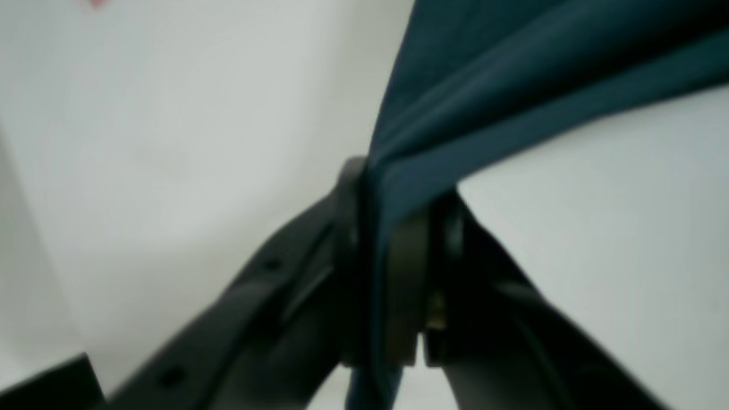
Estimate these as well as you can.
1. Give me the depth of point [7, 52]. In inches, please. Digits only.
14.7
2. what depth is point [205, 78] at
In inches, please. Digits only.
11.3
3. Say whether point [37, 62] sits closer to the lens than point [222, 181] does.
No.
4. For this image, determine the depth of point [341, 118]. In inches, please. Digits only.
9.7
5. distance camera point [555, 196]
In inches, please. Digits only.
8.6
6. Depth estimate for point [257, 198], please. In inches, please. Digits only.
11.2
